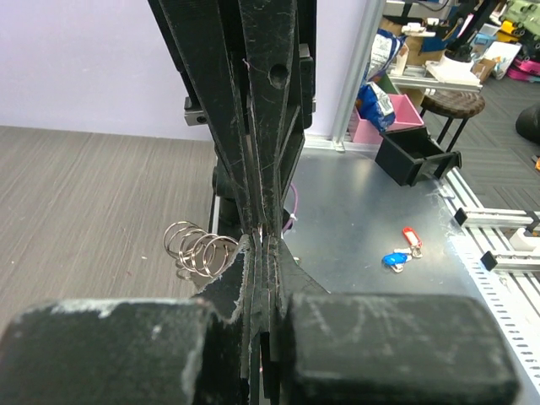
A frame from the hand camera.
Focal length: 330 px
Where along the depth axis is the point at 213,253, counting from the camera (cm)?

about 53.9 cm

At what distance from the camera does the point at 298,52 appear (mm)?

about 148 mm

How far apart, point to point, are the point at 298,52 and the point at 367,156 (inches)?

about 28.2 in

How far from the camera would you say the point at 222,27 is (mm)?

about 127 mm

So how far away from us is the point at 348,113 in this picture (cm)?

about 80.5 cm

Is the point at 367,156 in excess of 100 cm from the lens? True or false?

false

